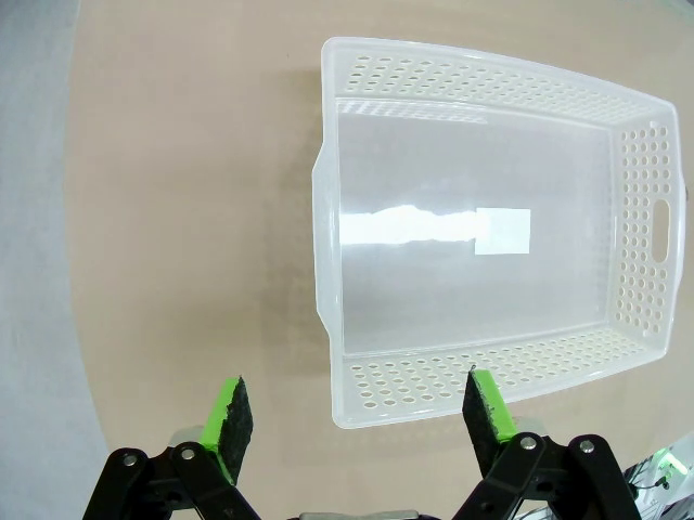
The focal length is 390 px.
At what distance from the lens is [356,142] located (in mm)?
261

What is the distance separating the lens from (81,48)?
0.219 metres

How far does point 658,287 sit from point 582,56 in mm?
216

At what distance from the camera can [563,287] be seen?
0.305m

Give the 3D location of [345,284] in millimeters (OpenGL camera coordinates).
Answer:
(-1, -13, -275)

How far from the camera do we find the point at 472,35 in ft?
0.854

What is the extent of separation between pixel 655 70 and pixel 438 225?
325mm

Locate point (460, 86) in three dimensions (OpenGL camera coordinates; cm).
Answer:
(7.5, 11.9, -23.4)

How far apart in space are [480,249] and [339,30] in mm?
193

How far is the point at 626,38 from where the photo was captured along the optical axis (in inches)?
11.04

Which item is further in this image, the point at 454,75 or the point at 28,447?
the point at 28,447

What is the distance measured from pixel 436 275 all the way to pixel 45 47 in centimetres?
129.6

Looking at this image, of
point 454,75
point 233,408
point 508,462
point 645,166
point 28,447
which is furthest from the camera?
point 28,447

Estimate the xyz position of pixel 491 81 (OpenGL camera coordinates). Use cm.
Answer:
(9.4, 11.9, -22.3)

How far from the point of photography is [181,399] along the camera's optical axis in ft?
0.890

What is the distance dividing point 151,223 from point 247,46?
142mm

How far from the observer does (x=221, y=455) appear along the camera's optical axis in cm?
10.6

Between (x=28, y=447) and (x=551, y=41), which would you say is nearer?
(x=551, y=41)

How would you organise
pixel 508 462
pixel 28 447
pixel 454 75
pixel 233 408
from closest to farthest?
pixel 508 462
pixel 233 408
pixel 454 75
pixel 28 447

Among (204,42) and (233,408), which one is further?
(204,42)

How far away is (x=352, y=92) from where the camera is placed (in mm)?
246

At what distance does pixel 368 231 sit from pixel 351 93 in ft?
0.313

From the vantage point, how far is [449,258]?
284 mm
